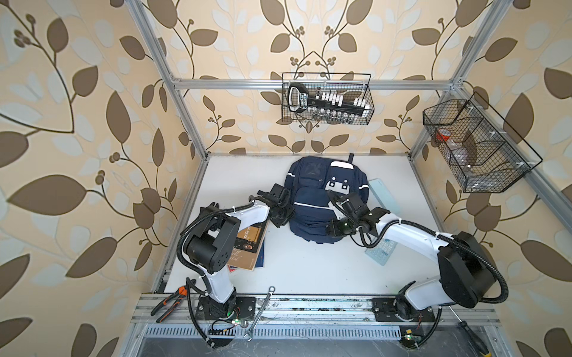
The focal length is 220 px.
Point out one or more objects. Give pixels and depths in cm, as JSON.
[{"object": "dark blue book", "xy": [260, 258], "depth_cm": 85.1}]
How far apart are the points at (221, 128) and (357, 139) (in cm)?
72.1
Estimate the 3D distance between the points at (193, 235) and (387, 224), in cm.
48.2
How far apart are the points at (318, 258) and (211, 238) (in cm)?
50.2
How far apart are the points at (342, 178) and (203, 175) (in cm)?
71.4
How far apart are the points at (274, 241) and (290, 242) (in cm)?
6.8
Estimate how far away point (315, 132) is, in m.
1.158
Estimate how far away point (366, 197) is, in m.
1.007
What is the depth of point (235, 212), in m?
0.551
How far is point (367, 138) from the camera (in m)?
1.186
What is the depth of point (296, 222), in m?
0.884
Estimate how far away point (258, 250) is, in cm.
85.2
